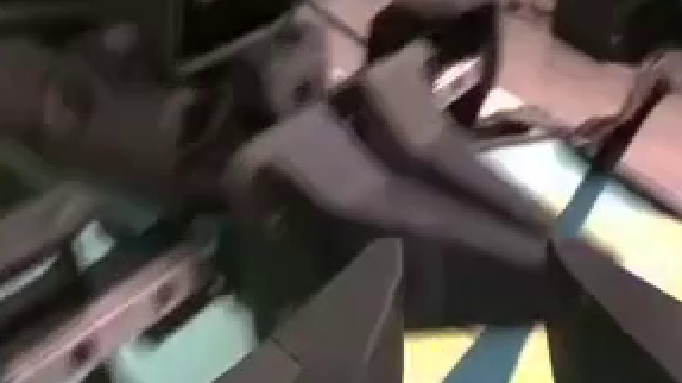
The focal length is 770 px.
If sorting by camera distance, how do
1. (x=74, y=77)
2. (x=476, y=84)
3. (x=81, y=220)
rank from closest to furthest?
(x=81, y=220) < (x=74, y=77) < (x=476, y=84)

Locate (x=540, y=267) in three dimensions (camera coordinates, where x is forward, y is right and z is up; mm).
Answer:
(157, 41, -16)

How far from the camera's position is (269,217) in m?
0.167

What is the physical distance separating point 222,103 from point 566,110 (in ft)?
9.503

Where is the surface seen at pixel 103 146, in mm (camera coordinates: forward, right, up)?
(201, -59, 12)

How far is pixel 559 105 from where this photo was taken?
9.733 feet

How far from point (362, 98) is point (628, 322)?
0.118 metres

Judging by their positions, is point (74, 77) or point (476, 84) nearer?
point (74, 77)

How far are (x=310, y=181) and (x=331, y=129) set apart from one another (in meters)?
0.018

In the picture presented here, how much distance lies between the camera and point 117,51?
0.626 feet

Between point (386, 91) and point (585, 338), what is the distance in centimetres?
11.0

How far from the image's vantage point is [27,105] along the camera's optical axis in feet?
0.717

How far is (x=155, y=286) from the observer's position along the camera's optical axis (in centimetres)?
16.8

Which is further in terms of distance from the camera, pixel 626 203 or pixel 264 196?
pixel 626 203

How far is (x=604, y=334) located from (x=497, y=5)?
0.586 ft

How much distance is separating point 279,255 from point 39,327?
0.048 meters

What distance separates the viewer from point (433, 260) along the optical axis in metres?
0.164

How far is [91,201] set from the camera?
158 mm

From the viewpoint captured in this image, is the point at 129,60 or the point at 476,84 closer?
the point at 129,60

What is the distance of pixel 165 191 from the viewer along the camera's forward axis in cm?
18.4

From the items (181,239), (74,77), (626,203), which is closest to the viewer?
(181,239)

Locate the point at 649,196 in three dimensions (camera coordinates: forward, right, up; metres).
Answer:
(0.691, 0.286, -0.005)

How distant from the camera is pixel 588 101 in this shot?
9.996ft
